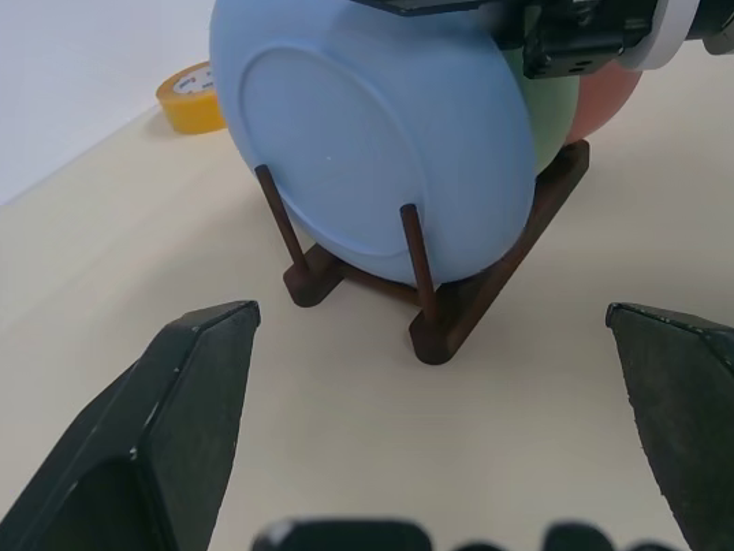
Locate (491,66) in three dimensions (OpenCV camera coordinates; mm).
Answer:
(44, -74, 187)

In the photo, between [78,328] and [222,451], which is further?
[78,328]

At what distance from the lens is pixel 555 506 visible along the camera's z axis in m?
0.208

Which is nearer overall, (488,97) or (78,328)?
(488,97)

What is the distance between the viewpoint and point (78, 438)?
63 mm

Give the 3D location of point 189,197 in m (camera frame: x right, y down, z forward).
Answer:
(-0.149, -0.066, 0.460)

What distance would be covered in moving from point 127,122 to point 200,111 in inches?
5.48

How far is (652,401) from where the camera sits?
3.40 inches

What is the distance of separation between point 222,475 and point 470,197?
160 millimetres

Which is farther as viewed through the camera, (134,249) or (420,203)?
(134,249)

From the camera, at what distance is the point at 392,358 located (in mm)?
284

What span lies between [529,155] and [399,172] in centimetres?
5.2

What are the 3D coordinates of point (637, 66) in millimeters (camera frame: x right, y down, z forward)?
(93, -72, 179)

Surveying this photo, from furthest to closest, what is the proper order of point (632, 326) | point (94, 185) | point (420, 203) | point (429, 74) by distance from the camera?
point (94, 185) > point (420, 203) > point (429, 74) > point (632, 326)

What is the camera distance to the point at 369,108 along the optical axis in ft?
0.675

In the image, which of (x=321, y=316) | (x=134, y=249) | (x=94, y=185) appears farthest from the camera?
(x=94, y=185)

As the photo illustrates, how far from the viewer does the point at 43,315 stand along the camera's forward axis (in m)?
0.383

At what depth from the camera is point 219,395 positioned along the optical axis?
8.2 centimetres

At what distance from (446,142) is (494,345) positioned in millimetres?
119

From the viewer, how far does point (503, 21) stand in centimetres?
18.8

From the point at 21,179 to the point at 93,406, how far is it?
58.9cm

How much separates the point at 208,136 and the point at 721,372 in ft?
1.784

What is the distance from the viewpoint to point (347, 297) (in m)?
0.325
